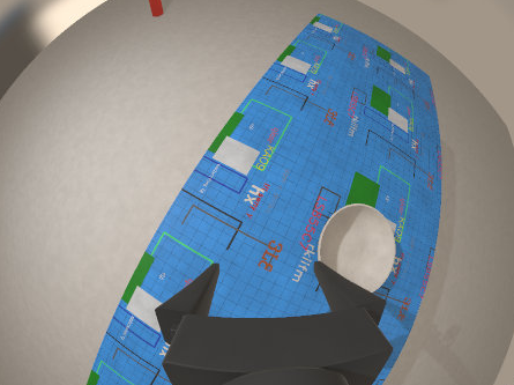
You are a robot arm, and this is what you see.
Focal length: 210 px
The vertical component of the spot at pixel [328, 185]'s offset from the gripper axis, in the wrist image, is 51 mm up.
To aim the arm at the spot at pixel [144, 315], jog it 191 mm left and 152 mm down.
Compared with the fingertips, the bowl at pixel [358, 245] sits off to the side by 173 mm right.
Aligning the claw with the spot at pixel [184, 271] in the tool frame takes 122 mm left and 76 mm down.
